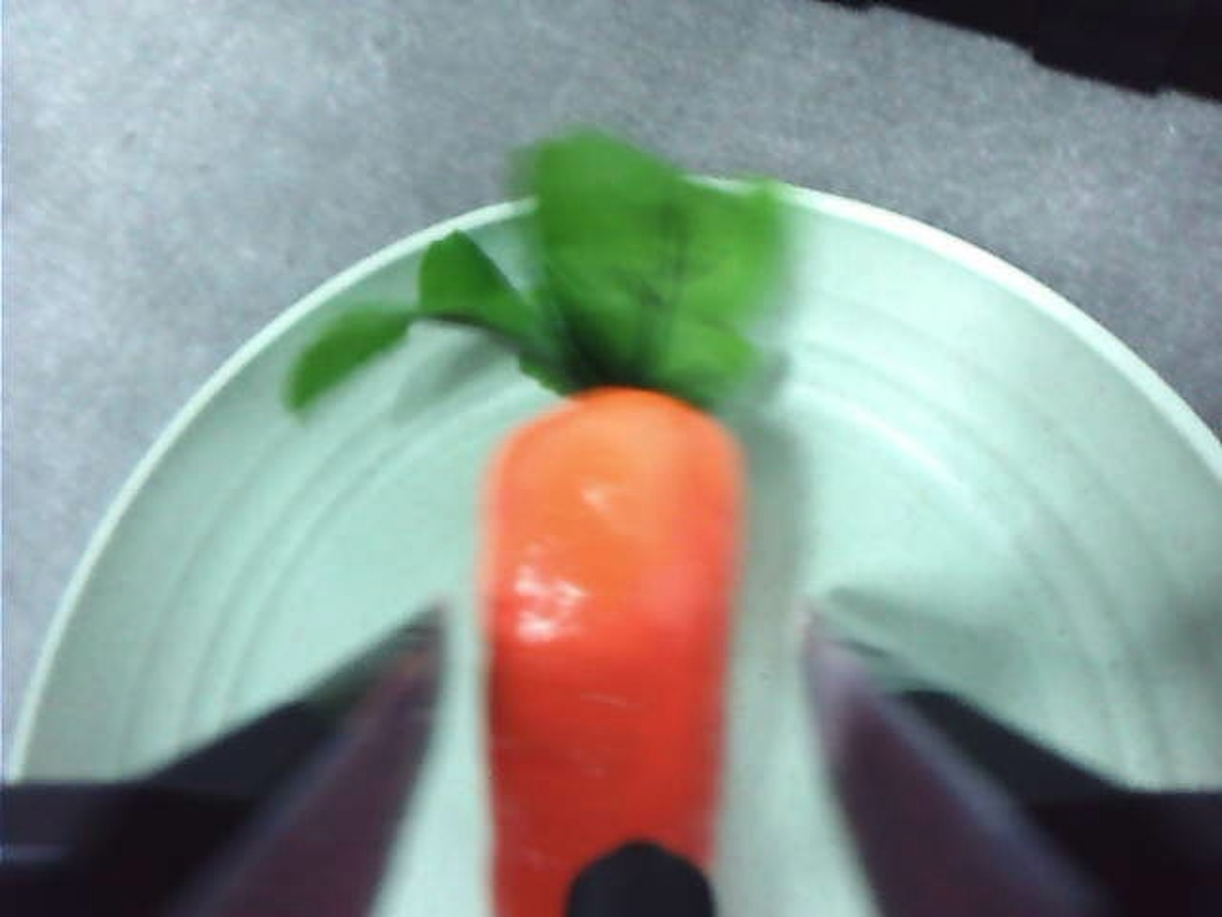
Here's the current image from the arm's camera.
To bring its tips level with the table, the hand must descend 0.02 meters.
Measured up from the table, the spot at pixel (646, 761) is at 0.04 meters.
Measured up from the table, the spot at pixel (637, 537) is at 0.04 meters.
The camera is 0.15 meters above the table.
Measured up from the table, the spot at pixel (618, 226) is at 0.04 meters.
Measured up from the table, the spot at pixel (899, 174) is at 0.00 meters.
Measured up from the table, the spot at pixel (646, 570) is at 0.04 meters.
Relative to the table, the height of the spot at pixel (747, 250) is 0.03 meters.
